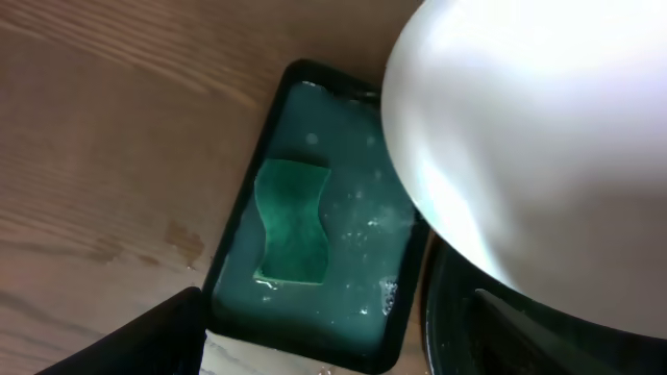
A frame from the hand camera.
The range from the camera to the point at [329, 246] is thirty-five centimetres.
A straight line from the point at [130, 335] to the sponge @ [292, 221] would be twenty-six centimetres long.
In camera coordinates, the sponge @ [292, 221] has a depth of thirty-two centimetres.
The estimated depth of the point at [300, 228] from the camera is thirty-two centimetres.
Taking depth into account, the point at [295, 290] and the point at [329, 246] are five centimetres apart.
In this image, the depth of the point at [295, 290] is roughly thirty-three centimetres.
